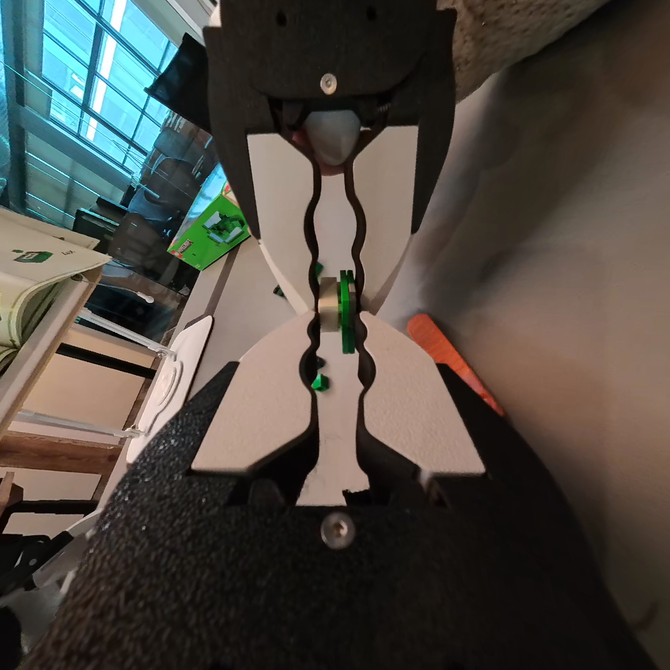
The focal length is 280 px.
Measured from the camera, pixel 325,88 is ten centimetres away.
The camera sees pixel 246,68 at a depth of ten centimetres.
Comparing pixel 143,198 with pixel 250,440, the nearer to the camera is pixel 250,440.
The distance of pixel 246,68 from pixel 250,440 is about thirteen centimetres.
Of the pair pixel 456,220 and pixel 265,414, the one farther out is pixel 456,220.
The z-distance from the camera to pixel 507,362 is thirteen centimetres.
